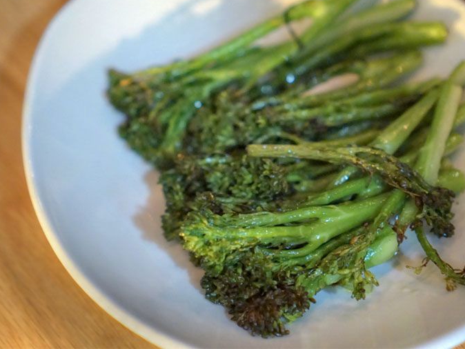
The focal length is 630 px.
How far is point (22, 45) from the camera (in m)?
0.38
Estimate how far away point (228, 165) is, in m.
0.29
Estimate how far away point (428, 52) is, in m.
0.34
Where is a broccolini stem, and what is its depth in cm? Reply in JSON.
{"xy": [364, 163], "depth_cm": 27.4}
